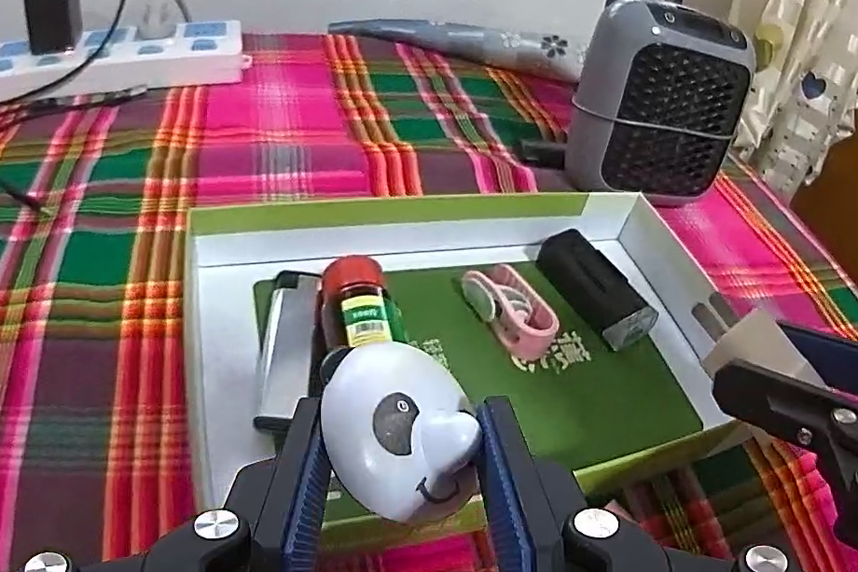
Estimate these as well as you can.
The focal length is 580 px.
Input: Suppose a person claims the silver bar is farther from the lens than the black charger. Is that person right or wrong?
Output: wrong
Input: If this photo were rotated a quarter turn clockwise, would the black charger end up above or below the silver bar?
Output: above
Input: If the black charger and the silver bar were packed in a box in reverse order from how the photo shows them, which side would the silver bar be on, left or right?
Output: left
Input: To put the green box seen at (x=214, y=322) at the image centre by turning the camera, should the camera turn right or left?
Output: left
Input: Is the claim 'the black charger is nearer the camera than the white panda-faced toy' false?
Output: yes
Input: Adding atmospheric haze in post, where far objects fade toward gray, which of the white panda-faced toy or the silver bar would keep more of its original color?
Output: the white panda-faced toy
